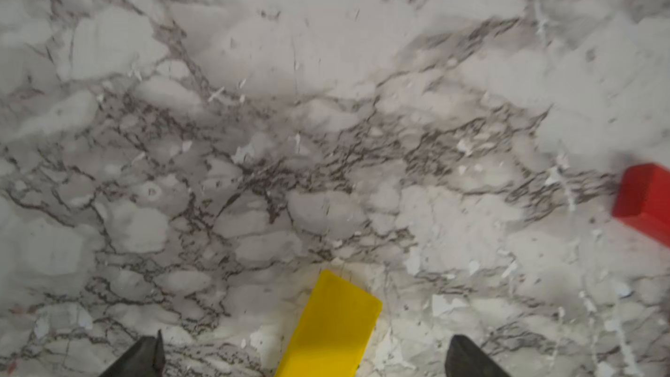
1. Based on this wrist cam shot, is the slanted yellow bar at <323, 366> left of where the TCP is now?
no
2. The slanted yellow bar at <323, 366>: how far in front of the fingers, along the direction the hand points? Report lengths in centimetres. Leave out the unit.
2.3
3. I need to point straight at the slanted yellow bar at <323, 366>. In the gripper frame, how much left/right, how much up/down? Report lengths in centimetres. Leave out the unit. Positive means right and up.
(1.1, -4.4)
